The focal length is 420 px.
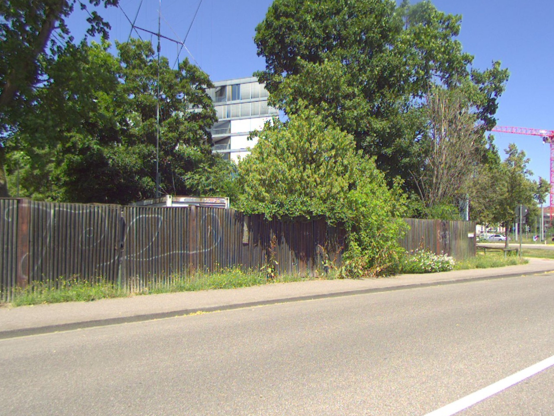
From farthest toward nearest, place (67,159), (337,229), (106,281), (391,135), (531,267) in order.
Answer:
1. (67,159)
2. (391,135)
3. (531,267)
4. (337,229)
5. (106,281)

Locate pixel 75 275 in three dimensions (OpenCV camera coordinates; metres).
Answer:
(-4.40, 1.40, 8.91)

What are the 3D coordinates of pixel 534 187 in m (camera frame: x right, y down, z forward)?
(20.51, -1.52, 35.78)

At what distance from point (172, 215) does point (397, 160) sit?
54.5 ft

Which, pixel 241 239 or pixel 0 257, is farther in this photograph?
pixel 241 239

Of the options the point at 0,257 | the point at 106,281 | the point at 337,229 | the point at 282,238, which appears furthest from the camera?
the point at 337,229

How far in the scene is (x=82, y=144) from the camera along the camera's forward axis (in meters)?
26.2

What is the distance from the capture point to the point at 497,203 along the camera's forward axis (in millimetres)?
37545

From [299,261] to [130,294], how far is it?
6.00 m

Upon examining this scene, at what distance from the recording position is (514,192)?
39.0m

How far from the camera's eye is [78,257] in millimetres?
9015

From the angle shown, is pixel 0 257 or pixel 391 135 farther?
pixel 391 135

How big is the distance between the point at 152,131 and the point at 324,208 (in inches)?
714

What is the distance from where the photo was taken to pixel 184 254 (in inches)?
423

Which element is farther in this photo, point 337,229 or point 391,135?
point 391,135

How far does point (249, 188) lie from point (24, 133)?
840 cm

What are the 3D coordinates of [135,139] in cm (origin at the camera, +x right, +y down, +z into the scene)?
(-937, -434, 2757)

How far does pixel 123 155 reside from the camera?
26240 millimetres

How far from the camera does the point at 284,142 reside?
62.8 ft

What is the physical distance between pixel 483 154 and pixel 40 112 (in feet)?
77.9

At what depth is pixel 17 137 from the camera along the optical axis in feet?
44.5

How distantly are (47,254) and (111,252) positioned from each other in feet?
4.48

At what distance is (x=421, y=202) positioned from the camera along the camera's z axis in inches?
961
